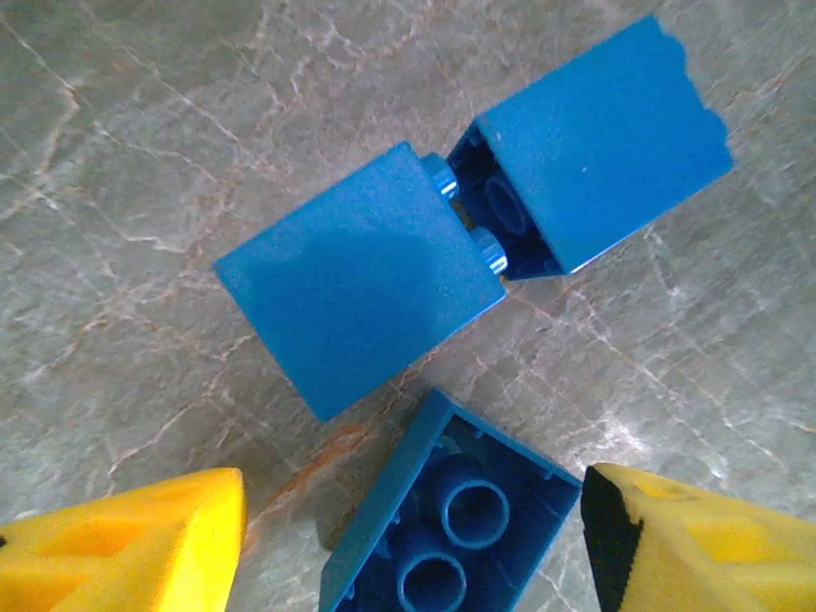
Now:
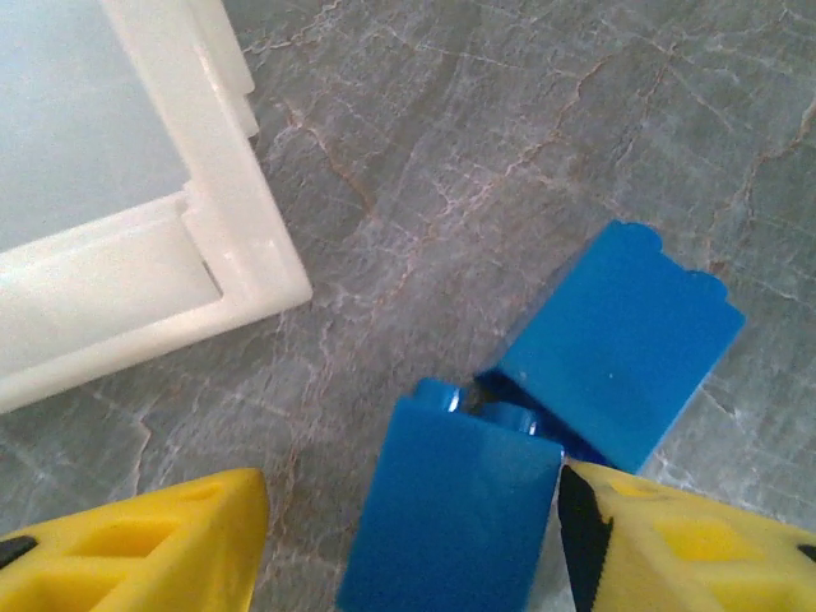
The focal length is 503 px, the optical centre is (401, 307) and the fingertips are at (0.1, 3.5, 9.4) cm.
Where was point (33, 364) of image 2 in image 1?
out of view
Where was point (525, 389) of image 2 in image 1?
[496, 154]
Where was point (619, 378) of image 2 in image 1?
[590, 175]
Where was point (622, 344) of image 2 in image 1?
[607, 146]
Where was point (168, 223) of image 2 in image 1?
out of view
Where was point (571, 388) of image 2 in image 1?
[541, 169]
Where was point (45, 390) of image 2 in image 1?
out of view
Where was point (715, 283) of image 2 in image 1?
[721, 124]
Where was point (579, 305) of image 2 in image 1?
[581, 90]
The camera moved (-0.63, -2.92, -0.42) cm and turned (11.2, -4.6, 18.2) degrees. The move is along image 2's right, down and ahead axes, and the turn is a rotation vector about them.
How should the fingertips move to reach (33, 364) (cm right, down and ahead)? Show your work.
Same point in image 1: out of view, so can't triangulate
Depth ≈ 9.0 cm
Right of the camera = (x - centre x) × depth / focal length = (33 - 401) × 9.0 / 503 = -6.6 cm
Down from the camera = (y - centre y) × depth / focal length = (364 - 307) × 9.0 / 503 = 1.0 cm
Offset = (right, down, depth) - fingertips = (-6.6, 1.0, 9.0) - (0.1, 3.5, 9.4) = (-6.7, -2.5, -0.4) cm
Between the fingers? no
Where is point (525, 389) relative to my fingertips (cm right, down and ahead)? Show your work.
Same point in image 1: (496, 154)
Lens distortion: small
Corrected for the turn = (496, 154) rotated by (-11.2, 4.6, -18.2) degrees = (497, 226)
Shift in y = 226 - 389 = -163 px
Pixels from centre = 226 - 307 = -81 px
Depth = (focal length × move down - pixels from centre × move ahead) / shift = (503 × (-2.92) - (-81) × (-0.42)) / (-163) = (-1468.76 - 34.02) / (-163) = -1502.78 / (-163) = 9.2 cm
Right of the camera = (x - centre x) × depth / focal length = (525 - 401) × 9.2 / 503 = 2.3 cm
Down from the camera = (y - centre y) × depth / focal length = (389 - 307) × 9.2 / 503 = 1.5 cm
Offset = (right, down, depth) - fingertips = (2.3, 1.5, 9.2) - (0.1, 3.5, 9.4) = (2.2, -2.0, -0.2) cm
Between the fingers? maybe
